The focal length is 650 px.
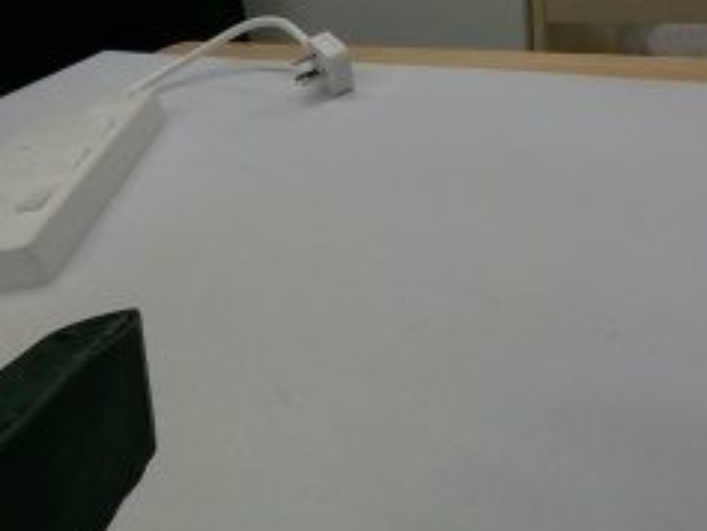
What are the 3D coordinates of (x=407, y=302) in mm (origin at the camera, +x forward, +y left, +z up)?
(261, -22, -15)

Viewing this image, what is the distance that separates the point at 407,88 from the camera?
1.513 ft

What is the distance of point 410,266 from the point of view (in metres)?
0.282

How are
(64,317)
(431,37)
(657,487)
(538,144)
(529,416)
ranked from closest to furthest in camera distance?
1. (657,487)
2. (529,416)
3. (64,317)
4. (538,144)
5. (431,37)

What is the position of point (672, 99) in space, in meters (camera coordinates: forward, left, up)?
(0.366, -0.185, 0.096)

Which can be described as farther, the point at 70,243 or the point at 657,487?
the point at 70,243

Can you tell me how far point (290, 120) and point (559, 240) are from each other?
235mm

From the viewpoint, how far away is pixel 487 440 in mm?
198

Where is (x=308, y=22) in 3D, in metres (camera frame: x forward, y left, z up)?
(1.771, 0.115, 0.651)

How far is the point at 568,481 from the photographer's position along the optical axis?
0.179 metres

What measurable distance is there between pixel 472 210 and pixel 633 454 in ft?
0.504

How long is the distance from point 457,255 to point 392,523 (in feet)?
0.432

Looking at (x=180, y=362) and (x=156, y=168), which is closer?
(x=180, y=362)

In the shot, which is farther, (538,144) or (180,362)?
(538,144)

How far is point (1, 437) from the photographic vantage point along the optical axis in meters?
0.064

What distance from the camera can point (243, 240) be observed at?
331 millimetres

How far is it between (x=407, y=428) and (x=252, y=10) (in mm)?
1828

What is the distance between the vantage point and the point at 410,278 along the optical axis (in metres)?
0.275

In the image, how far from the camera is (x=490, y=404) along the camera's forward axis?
0.686ft

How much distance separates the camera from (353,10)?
1.681 m

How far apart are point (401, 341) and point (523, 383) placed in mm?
50

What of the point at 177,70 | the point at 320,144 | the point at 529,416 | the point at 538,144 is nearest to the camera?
the point at 529,416

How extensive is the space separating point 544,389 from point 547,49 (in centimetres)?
145.2
